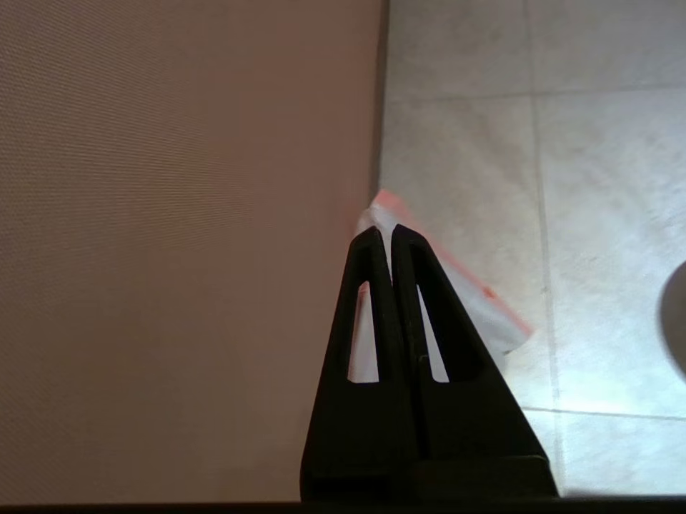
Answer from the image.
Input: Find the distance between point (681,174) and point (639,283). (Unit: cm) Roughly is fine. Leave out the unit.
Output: 22
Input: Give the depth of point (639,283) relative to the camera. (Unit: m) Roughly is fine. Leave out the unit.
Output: 0.76
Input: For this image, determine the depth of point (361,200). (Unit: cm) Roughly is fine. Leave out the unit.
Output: 76
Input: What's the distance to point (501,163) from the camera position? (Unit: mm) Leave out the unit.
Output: 871
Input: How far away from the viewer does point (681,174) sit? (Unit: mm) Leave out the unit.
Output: 804
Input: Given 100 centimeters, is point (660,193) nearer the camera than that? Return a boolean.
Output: True
